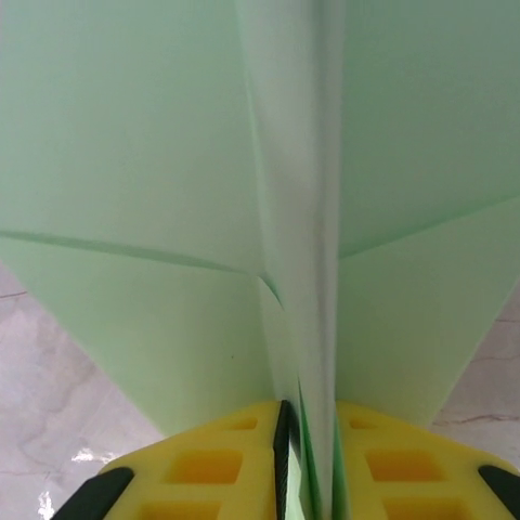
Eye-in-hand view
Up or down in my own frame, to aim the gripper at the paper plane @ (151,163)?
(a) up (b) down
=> (a) up
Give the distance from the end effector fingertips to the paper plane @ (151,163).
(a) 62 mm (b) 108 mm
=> (a) 62 mm
